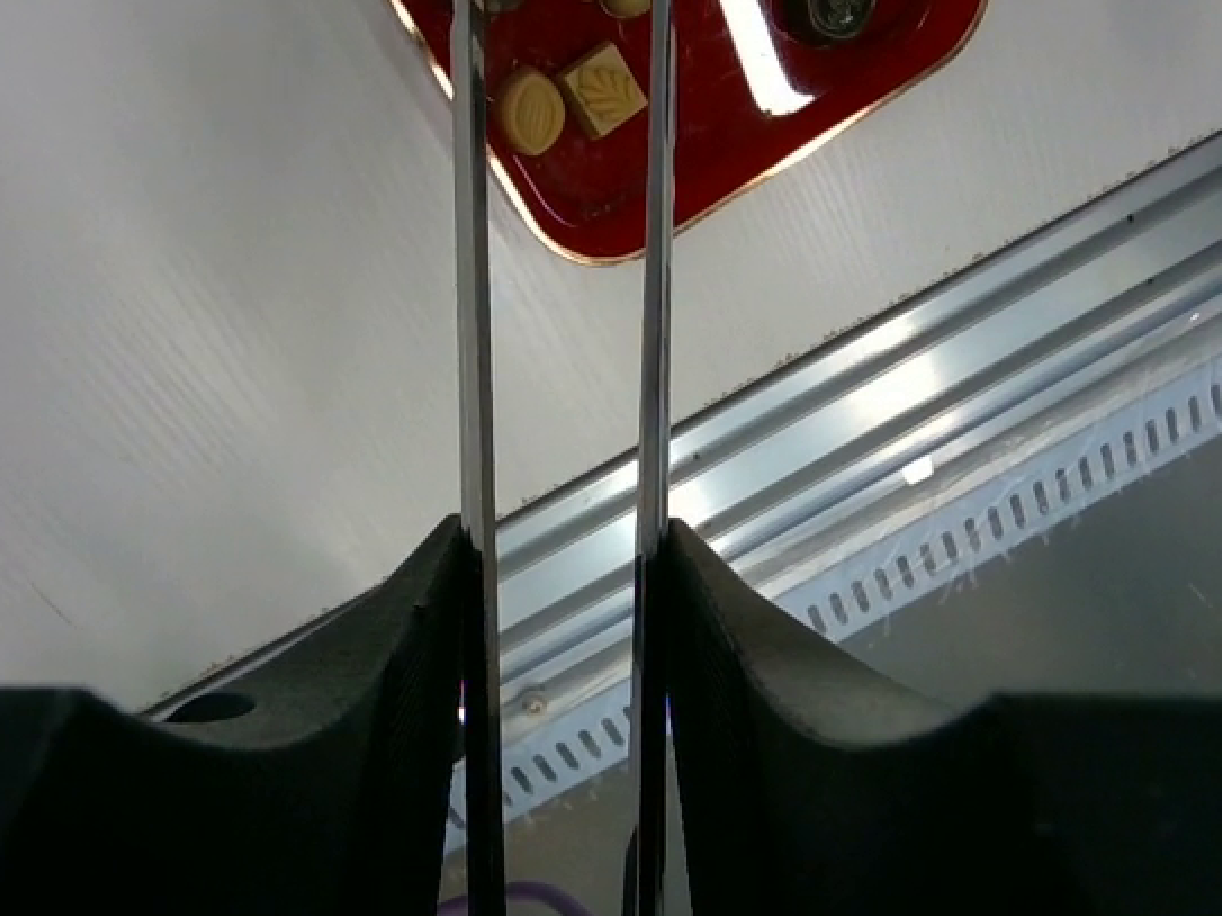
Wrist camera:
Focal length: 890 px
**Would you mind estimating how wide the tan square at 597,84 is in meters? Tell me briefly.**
The span of the tan square at 597,84 from edge to edge is 0.020 m.

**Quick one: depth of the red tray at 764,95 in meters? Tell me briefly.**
The camera sees the red tray at 764,95 at a depth of 0.289 m.

